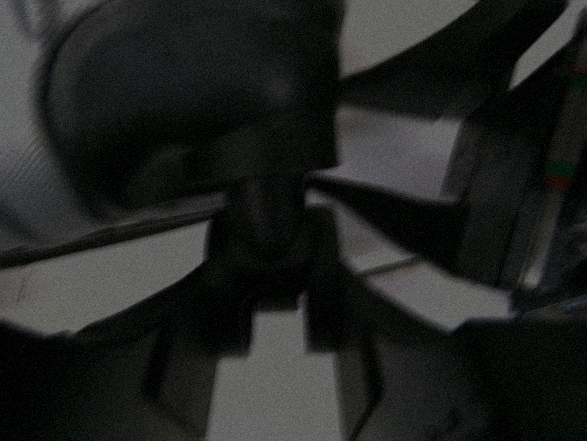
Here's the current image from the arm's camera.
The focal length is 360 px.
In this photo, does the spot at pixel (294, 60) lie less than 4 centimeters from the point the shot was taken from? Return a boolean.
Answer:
False
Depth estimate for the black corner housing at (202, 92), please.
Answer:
In camera coordinates, the black corner housing at (202, 92) has a depth of 8.6 centimeters.
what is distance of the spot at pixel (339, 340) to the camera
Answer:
The picture puts the spot at pixel (339, 340) at a depth of 11.0 centimeters.
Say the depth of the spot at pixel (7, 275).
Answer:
The picture puts the spot at pixel (7, 275) at a depth of 28.5 centimeters.
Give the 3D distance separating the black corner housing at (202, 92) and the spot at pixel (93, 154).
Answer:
Between the black corner housing at (202, 92) and the spot at pixel (93, 154), the distance is 3.6 centimeters.
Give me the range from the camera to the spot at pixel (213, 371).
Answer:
By my estimate, the spot at pixel (213, 371) is 11.9 centimeters from the camera.
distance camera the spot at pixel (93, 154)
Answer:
The distance between the lens and the spot at pixel (93, 154) is 9.7 centimeters.
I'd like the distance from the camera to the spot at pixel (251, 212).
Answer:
The spot at pixel (251, 212) has a depth from the camera of 10.5 centimeters.
